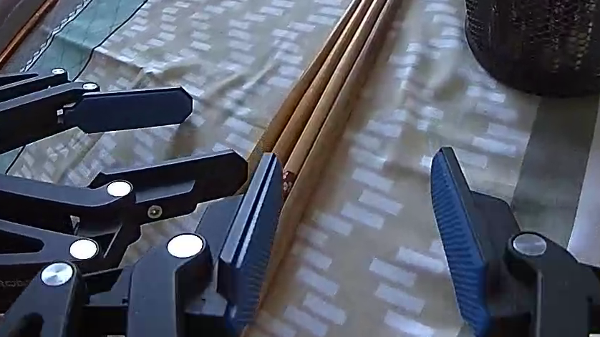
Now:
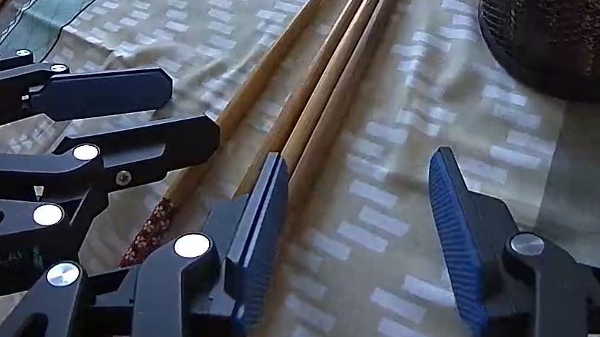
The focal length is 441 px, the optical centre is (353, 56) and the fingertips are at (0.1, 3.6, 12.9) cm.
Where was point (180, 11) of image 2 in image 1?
[203, 32]
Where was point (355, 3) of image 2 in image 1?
[356, 21]
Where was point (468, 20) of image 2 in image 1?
[456, 31]
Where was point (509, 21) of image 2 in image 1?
[488, 30]
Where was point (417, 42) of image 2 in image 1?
[410, 52]
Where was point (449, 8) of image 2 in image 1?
[439, 22]
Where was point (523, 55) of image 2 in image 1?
[500, 58]
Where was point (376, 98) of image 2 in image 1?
[375, 101]
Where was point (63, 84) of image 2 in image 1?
[94, 101]
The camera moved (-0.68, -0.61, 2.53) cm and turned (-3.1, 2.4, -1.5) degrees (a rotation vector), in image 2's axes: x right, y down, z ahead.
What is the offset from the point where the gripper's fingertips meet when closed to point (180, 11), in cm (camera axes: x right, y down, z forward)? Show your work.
In image 1: (203, 32)
Lens distortion: small
Without the rotation = (203, 32) rotated by (3.1, -2.4, 1.5) degrees = (182, 3)
Disparity in y = 3 - 11 = -8 px, too small to triangulate
Depth by eye ≈ 21.7 cm
Right of the camera ≈ -9.0 cm
Down from the camera ≈ -2.4 cm
Offset = (right, down, depth) - fingertips = (-9.0, -2.4, 21.7) - (0.1, 3.6, 12.9) = (-9.1, -6.0, 8.8) cm
If I closed now, would that point be between the fingertips? no
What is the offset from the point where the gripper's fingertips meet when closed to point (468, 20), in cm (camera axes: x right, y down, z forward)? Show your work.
In image 1: (456, 31)
Lens distortion: small
Without the rotation = (456, 31) rotated by (3.1, -2.4, 1.5) degrees = (438, 10)
Disparity in x = 438 - 468 = -30 px
Pixels from centre = 438 - 353 = 85 px
Depth = (focal length × move right - pixels from centre × move ahead) / disparity = (441 × (-0.68) - 85 × 2.53) / (-30) = (-299.88 - 215.05) / (-30) = -514.93 / (-30) = 17.2 cm
Right of the camera = (x - centre x) × depth / focal length = (468 - 353) × 17.2 / 441 = 4.5 cm
Down from the camera = (y - centre y) × depth / focal length = (20 - 56) × 17.2 / 441 = -1.4 cm
Offset = (right, down, depth) - fingertips = (4.5, -1.4, 17.2) - (0.1, 3.6, 12.9) = (4.4, -5.0, 4.3) cm
If I closed now, would that point be between the fingertips? no
